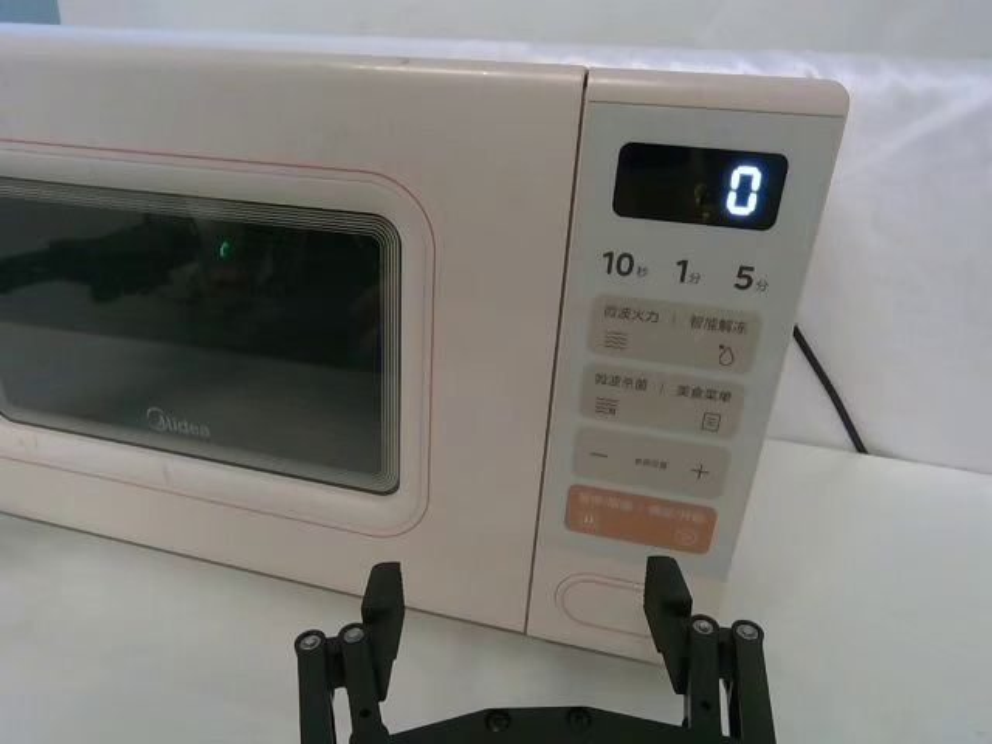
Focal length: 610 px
Input: I'm trying to tell which is farther from the camera, the orange key or the display.
A. the display
B. the orange key
Output: B. the orange key
Input: the display, width
A. 0.048m
B. 0.006m
C. 0.024m
D. 0.012m
Output: C. 0.024m
Input: what length is the display
A. 0.037m
B. 0.053m
Output: B. 0.053m
Input: Could you tell me how long the orange key is in the real world?
A. 0.110m
B. 0.059m
Output: B. 0.059m
Input: Distance of the panel from the lens?
A. 0.125m
B. 0.392m
C. 0.221m
D. 0.696m
Output: C. 0.221m
Input: Tell me the distance between the camera and the button.
A. 0.265m
B. 0.155m
Output: A. 0.265m
